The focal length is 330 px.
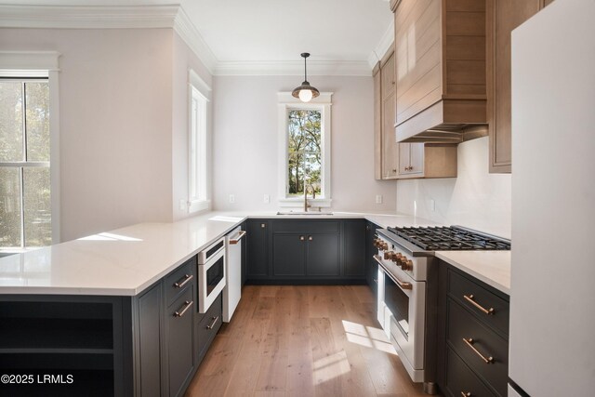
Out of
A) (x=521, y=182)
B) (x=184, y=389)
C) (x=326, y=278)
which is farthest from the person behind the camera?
(x=326, y=278)

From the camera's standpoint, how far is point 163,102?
3.05m

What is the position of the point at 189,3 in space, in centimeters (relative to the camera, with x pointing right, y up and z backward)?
(-94, 169, -288)

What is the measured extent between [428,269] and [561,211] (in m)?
1.23

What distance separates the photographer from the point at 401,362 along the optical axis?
7.63 ft

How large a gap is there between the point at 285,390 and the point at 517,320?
150 centimetres

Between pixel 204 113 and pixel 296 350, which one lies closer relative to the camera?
pixel 296 350

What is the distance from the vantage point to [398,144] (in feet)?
11.3

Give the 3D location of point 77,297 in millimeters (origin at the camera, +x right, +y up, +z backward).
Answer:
(-828, -374, -1254)

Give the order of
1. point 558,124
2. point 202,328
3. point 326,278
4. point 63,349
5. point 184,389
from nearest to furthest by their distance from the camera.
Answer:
point 558,124 < point 63,349 < point 184,389 < point 202,328 < point 326,278

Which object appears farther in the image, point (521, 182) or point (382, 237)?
point (382, 237)

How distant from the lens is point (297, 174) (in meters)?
4.52

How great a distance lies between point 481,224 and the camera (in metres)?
2.44

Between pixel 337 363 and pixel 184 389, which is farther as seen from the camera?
pixel 337 363

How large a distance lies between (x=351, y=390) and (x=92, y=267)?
5.21 feet

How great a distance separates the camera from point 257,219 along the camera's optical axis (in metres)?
3.88

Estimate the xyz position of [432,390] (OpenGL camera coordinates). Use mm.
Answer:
(797, -1134, -1963)

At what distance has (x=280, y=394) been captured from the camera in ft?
6.43

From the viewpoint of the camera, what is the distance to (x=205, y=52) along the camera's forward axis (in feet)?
12.7

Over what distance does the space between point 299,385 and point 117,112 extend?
2.76 metres

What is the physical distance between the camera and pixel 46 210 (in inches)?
126

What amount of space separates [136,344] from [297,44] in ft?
11.2

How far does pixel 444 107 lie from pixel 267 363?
200 cm
